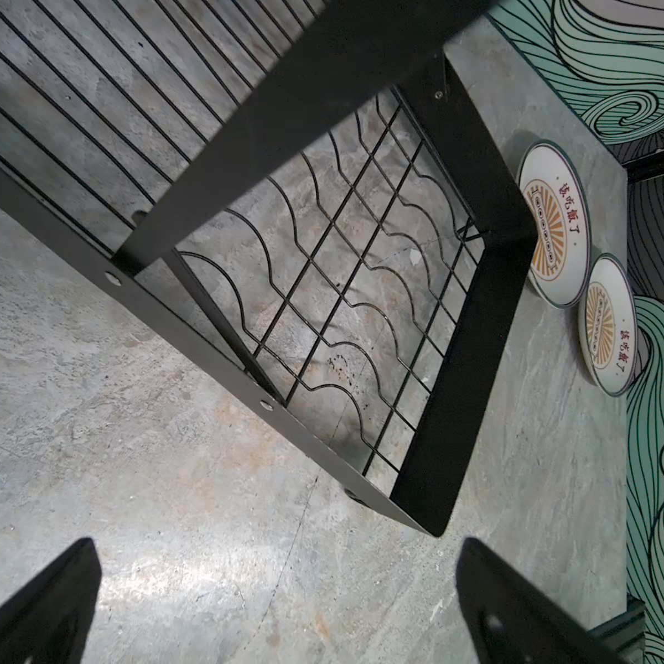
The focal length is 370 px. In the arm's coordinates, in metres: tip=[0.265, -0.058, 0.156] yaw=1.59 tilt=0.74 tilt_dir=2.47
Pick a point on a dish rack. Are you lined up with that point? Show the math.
Dish rack: at (249, 157)
Spot straight below the gripper: (147, 451)
Gap right in the picture ≈ -0.017 m, after correcting for the viewing angle (in raw pixels, the point is right of the landing spot)
Gap up in the picture ≈ 0.082 m
Picture right, in the arm's axes = (cos(yaw), sin(yaw)) = (cos(1.59), sin(1.59)) = (-0.019, 1.000)
Picture up, in the arm's axes = (-sin(yaw), cos(yaw)) = (-1.000, -0.019)
Move = gap right · picture right + gap up · picture up = -0.017 · (-0.019, 1.000) + 0.082 · (-1.000, -0.019) = (-0.082, -0.019) m
Goal = tip + move = (0.265, -0.058) + (-0.082, -0.019) = (0.183, -0.077) m
Length of the move = √((-0.082)² + (-0.019)²) = 0.084 m
Lined up (within 0.02 m)? 0.084 ≥ 0.02, so no
